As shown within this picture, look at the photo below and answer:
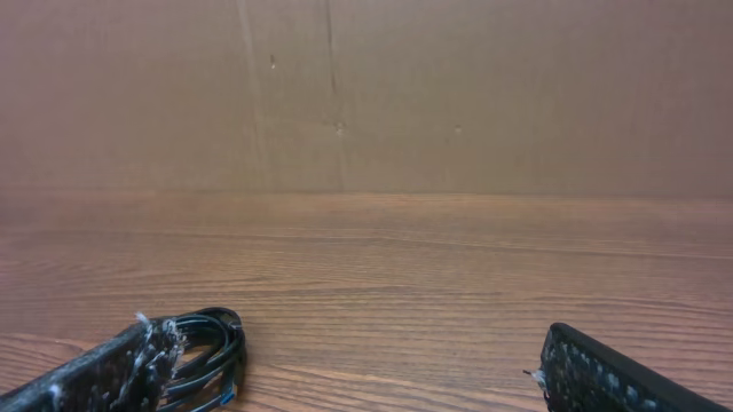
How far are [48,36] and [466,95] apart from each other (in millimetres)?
722

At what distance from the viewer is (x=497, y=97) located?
0.550 m

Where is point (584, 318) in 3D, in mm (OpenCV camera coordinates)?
(209, 108, 347)

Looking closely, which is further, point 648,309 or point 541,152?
point 541,152

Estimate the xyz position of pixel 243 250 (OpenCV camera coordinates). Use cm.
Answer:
(-16.3, 6.2, 50.4)

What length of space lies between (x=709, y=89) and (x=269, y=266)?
2.056 feet

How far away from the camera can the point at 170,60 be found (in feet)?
2.038

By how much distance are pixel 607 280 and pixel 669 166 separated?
0.282 meters

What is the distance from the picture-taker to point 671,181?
55.3 cm

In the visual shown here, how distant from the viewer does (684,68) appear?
1.606 feet

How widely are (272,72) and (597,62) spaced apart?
1.568 ft

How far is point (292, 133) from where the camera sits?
63.5cm

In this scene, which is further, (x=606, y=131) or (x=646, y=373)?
(x=606, y=131)

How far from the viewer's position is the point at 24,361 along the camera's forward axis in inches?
13.69

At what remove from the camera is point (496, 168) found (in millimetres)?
594

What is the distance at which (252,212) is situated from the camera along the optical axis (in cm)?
61.5

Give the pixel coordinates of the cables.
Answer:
[212,345]

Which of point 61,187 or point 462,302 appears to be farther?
point 61,187
